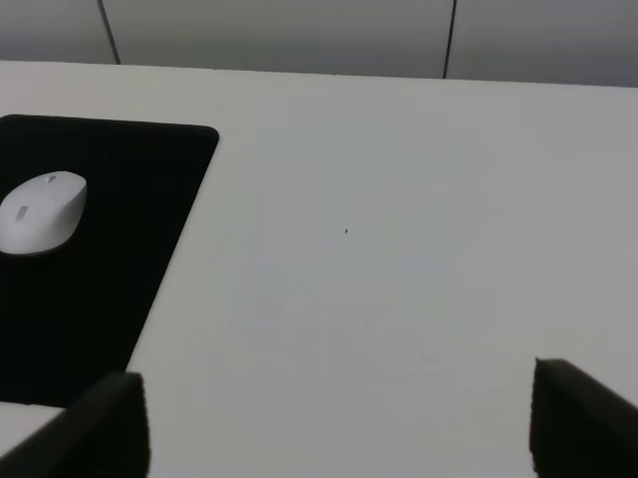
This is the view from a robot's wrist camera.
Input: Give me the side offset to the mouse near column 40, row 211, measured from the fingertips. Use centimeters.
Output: left by 22.0cm
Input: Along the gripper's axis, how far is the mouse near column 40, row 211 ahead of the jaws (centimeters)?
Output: 37.7cm
